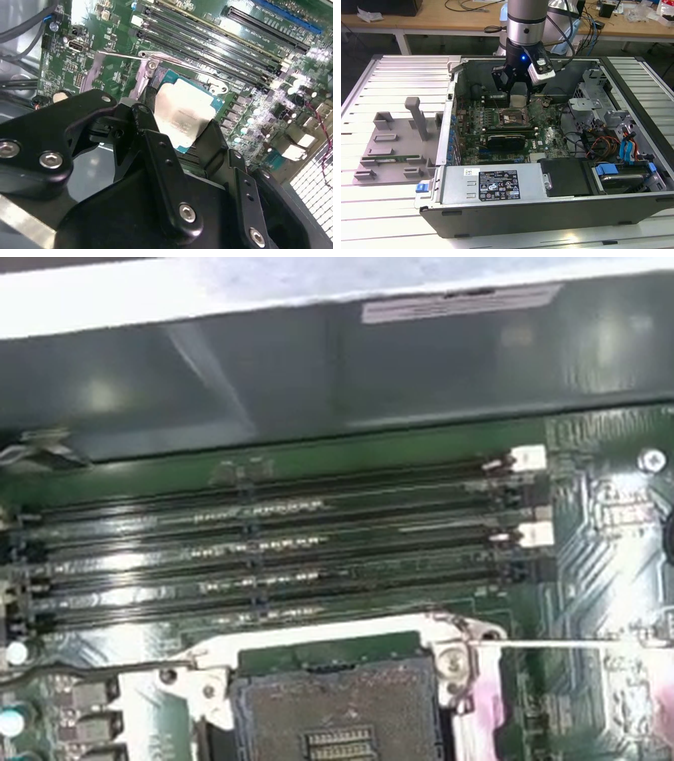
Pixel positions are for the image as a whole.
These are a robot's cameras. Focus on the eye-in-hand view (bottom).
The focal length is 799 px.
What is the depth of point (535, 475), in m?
0.217
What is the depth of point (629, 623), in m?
0.235
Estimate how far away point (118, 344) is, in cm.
12.7
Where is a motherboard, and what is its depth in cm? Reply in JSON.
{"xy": [613, 557], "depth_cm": 23.4}
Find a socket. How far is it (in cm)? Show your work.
Pixel: (339, 748)
Edges: (242, 760), (442, 735)
Apparent size = √((442 − 242)² + (760 − 735)²) = 202 px
Real size ≈ 5.8 cm
Depth = focal length × real size ÷ apparent size = 799 × 5.8 ÷ 202 = 22.9 cm
